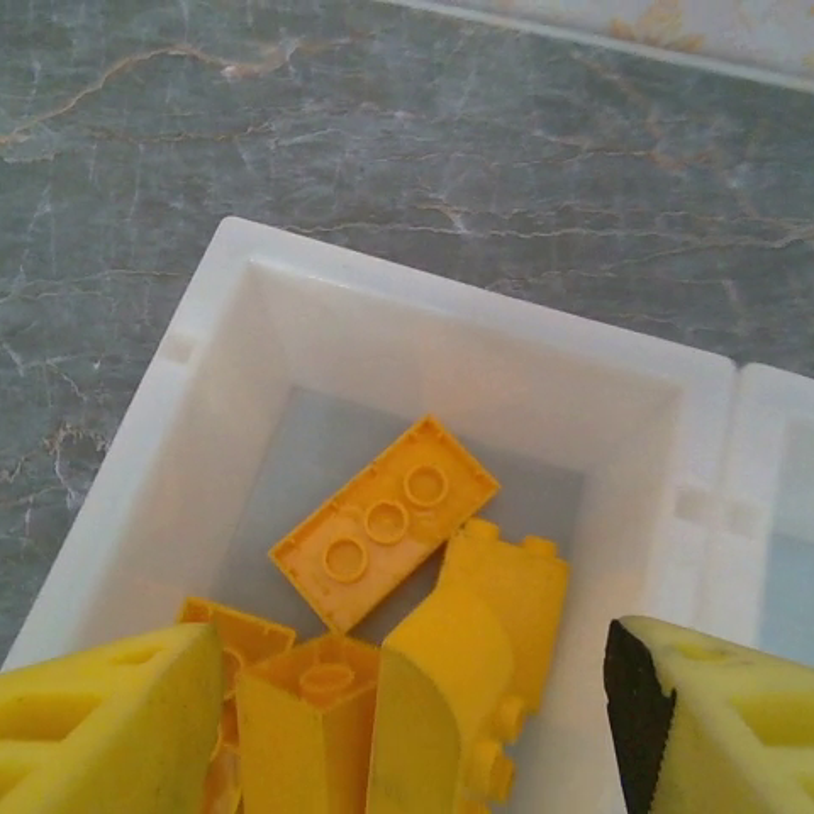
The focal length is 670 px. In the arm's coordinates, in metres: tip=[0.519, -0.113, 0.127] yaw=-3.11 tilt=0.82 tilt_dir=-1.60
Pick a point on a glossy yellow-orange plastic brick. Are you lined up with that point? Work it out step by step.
Glossy yellow-orange plastic brick: at (401, 507)
Spot straight below the gripper: (393, 658)
Offset right in the picture: about 0.004 m
Offset up in the picture: about 0.042 m
Picture right, in the arm's axes = (cos(yaw), sin(yaw)) = (cos(-3.11), sin(-3.11)) = (-1.000, -0.032)
Picture up, in the arm's axes = (-sin(yaw), cos(yaw)) = (0.032, -1.000)
Move = offset right * picture right + offset up * picture up = 0.004 * (-1.000, -0.032) + 0.042 * (0.032, -1.000) = (-0.003, -0.042) m
New position = tip + move = (0.519, -0.113) + (-0.003, -0.042) = (0.516, -0.155) m
Length of the move = sqrt((-0.003)^2 + (-0.042)^2) = 0.042 m
Lined up (within 0.02 m)? 0.042 >= 0.02, so no
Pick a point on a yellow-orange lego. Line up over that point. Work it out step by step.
Yellow-orange lego: at (450, 708)
Spot straight below the gripper: (393, 658)
Offset right in the picture: about 0.011 m
Offset up in the picture: about -0.009 m
Picture right, in the arm's axes = (cos(yaw), sin(yaw)) = (cos(-3.11), sin(-3.11)) = (-1.000, -0.032)
Picture up, in the arm's axes = (-sin(yaw), cos(yaw)) = (0.032, -1.000)
Move = offset right * picture right + offset up * picture up = 0.011 * (-1.000, -0.032) + (-0.009) * (0.032, -1.000) = (-0.011, 0.009) m
New position = tip + move = (0.519, -0.113) + (-0.011, 0.009) = (0.508, -0.104) m
Length of the move = sqrt((-0.011)^2 + 0.009^2) = 0.014 m
Lined up to begin with (within 0.02 m)? 0.014 < 0.02, so yes
